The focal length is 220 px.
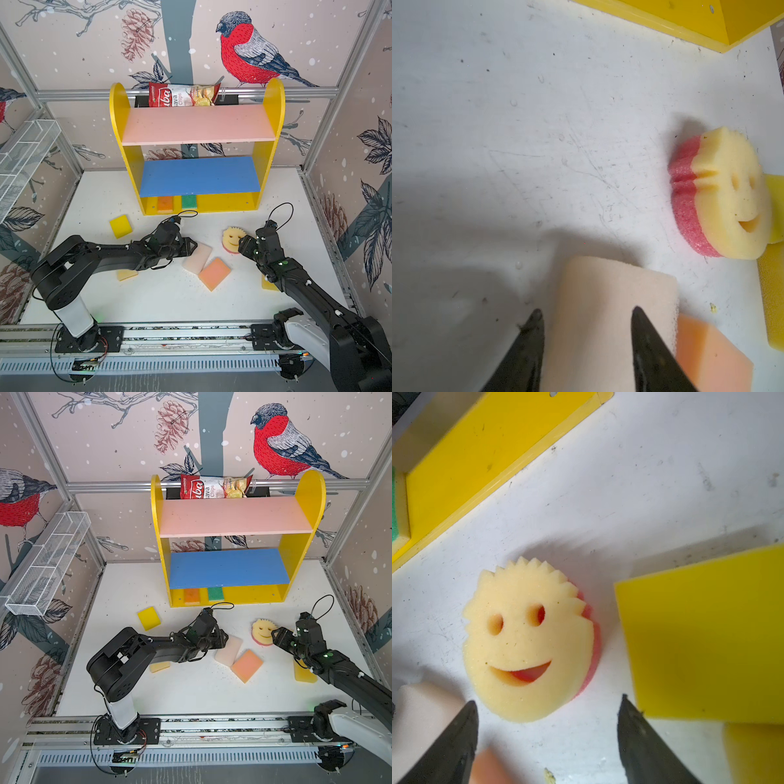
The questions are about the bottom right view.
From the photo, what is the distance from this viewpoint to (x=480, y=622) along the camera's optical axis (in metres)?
0.156

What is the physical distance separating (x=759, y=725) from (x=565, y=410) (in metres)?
0.238

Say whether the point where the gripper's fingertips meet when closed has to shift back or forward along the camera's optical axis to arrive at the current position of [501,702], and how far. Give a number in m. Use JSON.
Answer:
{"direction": "forward", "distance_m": 0.046}

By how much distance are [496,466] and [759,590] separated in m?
0.229

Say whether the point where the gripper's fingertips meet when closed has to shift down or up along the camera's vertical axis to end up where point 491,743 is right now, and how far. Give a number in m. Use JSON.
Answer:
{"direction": "down", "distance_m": 0.076}

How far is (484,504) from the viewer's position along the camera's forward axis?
0.740 feet

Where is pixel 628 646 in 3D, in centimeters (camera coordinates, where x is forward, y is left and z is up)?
(12.8, -2.1, -3.0)

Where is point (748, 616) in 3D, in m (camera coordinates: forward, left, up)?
(0.113, -0.070, -0.012)

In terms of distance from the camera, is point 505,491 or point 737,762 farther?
point 505,491

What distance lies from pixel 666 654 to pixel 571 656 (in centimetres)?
5.0

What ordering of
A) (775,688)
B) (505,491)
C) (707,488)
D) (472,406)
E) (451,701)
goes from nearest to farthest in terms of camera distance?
(775,688) → (707,488) → (451,701) → (505,491) → (472,406)

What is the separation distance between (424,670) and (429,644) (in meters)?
0.027

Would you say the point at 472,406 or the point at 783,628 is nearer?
the point at 783,628

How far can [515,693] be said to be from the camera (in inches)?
5.38

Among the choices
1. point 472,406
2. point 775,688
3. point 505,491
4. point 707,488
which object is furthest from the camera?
point 472,406

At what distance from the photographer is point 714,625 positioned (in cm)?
11.7

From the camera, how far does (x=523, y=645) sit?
14.0cm

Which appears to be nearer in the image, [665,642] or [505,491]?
[665,642]

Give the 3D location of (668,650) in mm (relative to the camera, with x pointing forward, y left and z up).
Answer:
(122, -39, -30)

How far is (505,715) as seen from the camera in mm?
136

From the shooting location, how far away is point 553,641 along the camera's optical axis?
13.4 cm

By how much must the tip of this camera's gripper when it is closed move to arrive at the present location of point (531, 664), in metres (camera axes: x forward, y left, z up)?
(0.044, 0.018, 0.003)

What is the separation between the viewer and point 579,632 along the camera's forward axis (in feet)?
0.432

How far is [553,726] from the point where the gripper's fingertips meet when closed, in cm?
8.6

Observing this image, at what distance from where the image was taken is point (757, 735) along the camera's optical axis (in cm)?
11.4

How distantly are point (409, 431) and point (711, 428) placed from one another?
40.0 centimetres

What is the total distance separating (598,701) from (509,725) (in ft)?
0.268
